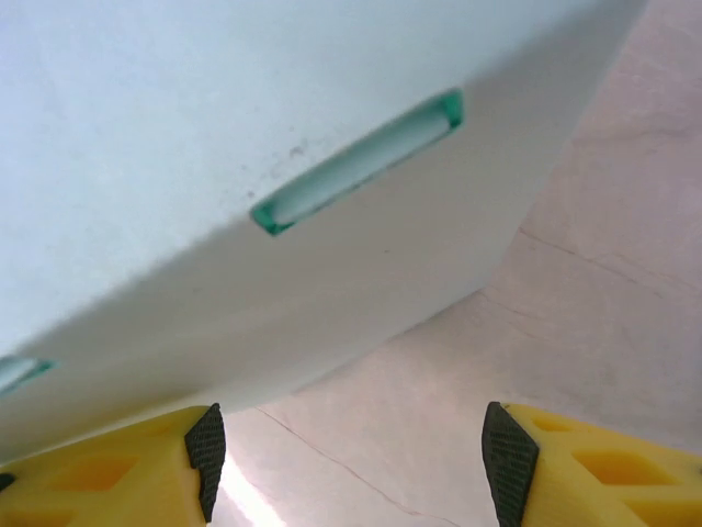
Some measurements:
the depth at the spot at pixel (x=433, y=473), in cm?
~16.5 centimetres
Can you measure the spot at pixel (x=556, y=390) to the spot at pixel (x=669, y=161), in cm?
~10.0 centimetres
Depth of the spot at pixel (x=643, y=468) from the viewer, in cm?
~6.5 centimetres
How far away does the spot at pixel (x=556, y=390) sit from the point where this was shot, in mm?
~159 millimetres
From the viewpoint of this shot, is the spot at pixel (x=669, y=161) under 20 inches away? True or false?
true
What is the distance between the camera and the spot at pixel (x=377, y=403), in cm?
~17.8 centimetres
